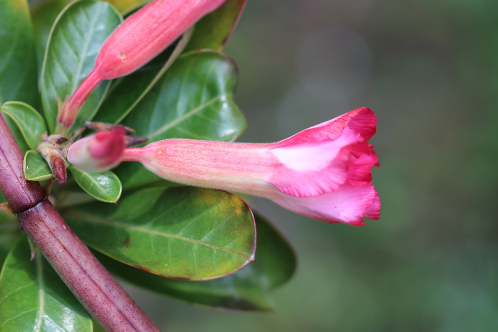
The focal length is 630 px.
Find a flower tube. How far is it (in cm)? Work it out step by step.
Pixel: (284, 167)
Opposite edges: (122, 159), (377, 165)
Apparent span = √((377 - 122)² + (165 - 159)²) = 255 px
Actual span ≈ 5.3 cm
Depth = focal length · actual span / apparent span = 630 · 5.3 / 255 = 13.1 cm
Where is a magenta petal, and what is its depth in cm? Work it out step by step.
Pixel: (336, 205)
Opposite edges: (275, 202), (379, 204)
Apparent span = √((379 - 275)² + (204 - 202)²) = 104 px
Actual span ≈ 2.1 cm
Depth = focal length · actual span / apparent span = 630 · 2.1 / 104 = 12.7 cm
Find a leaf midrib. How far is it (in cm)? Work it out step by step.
Pixel: (146, 230)
Opposite edges: (64, 214), (251, 252)
Apparent span = √((251 - 64)² + (252 - 214)²) = 191 px
Actual span ≈ 4.6 cm
Depth = focal length · actual span / apparent span = 630 · 4.6 / 191 = 15.2 cm
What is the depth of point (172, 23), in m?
0.14
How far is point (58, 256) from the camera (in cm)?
12.3
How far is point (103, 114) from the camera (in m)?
0.16
